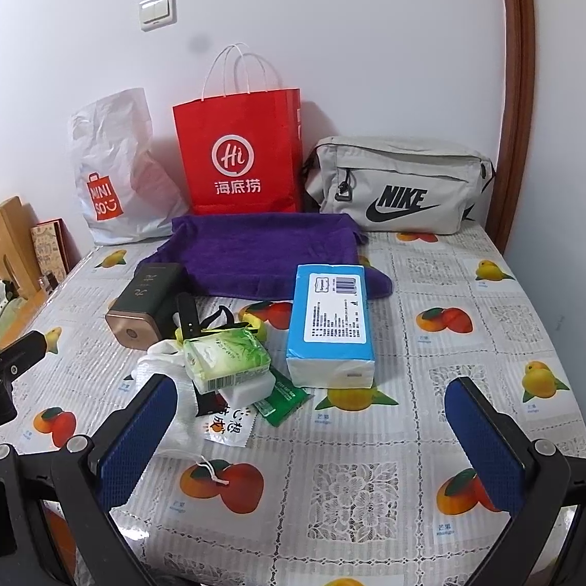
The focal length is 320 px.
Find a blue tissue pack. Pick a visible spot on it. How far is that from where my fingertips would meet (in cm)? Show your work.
Where the fingertips would meet: pixel (313, 374), depth ≈ 12.9 cm
Blue tissue pack: pixel (329, 353), depth ≈ 30.6 cm
Ahead = object depth - fingertip depth = 30.6 - 12.9 = 17.7 cm
Right of the fingertips ≈ 1.6 cm
Down from the fingertips ≈ 2.9 cm
Total distance = √(ahead² + right² + down²) = √(17.7² + 1.6² + 2.9²) = 18.0 cm
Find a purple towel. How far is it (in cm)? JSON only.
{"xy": [246, 256], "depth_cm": 54.7}
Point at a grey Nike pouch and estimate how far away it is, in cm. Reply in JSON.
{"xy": [397, 184], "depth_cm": 55.1}
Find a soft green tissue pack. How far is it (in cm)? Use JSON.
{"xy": [226, 358], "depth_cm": 28.3}
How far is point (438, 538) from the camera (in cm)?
19.4
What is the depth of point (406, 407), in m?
0.311
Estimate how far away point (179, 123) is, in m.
0.516
